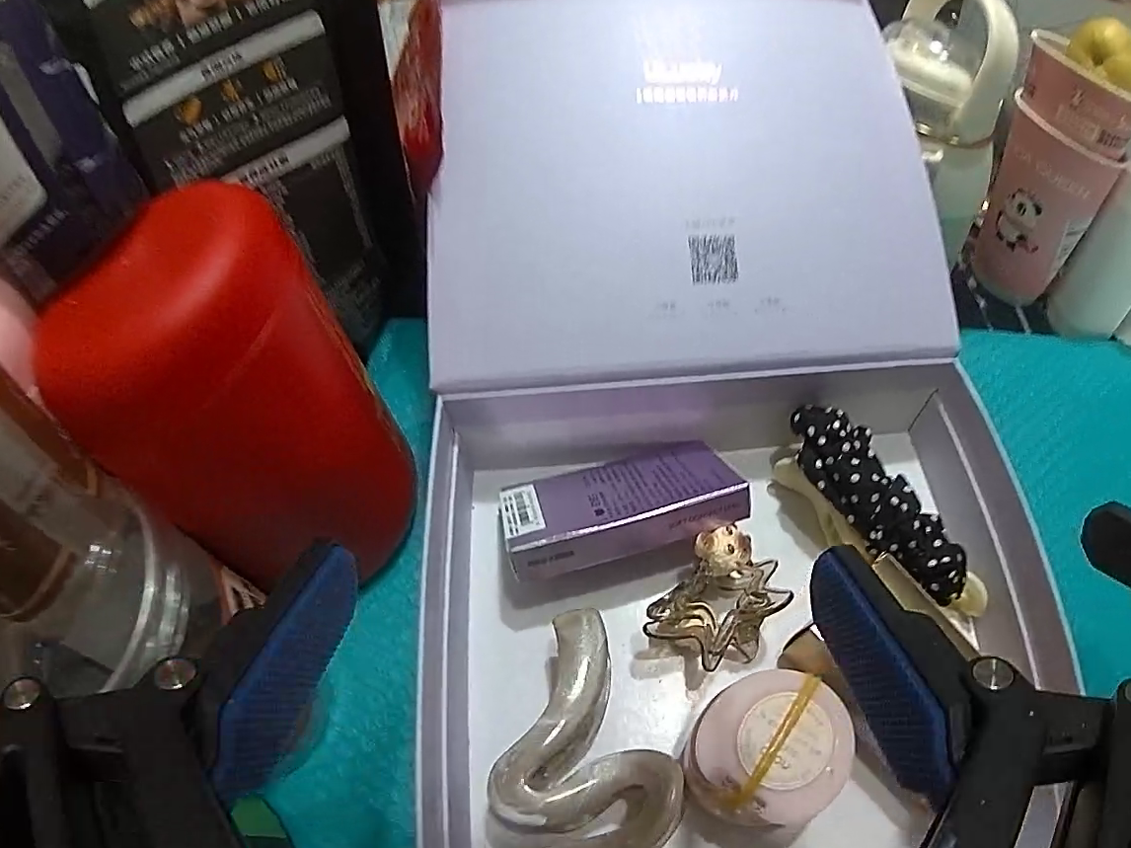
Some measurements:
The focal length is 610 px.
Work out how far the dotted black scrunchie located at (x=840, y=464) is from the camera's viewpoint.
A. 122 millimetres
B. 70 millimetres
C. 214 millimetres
C.
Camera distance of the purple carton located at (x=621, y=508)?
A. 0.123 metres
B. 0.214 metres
B.
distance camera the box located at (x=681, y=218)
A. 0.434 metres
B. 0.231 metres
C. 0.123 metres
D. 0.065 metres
B.
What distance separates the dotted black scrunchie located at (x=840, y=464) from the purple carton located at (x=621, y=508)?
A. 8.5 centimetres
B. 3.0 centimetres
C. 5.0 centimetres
A.
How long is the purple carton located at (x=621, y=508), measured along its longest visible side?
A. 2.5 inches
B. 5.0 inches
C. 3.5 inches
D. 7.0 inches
C.
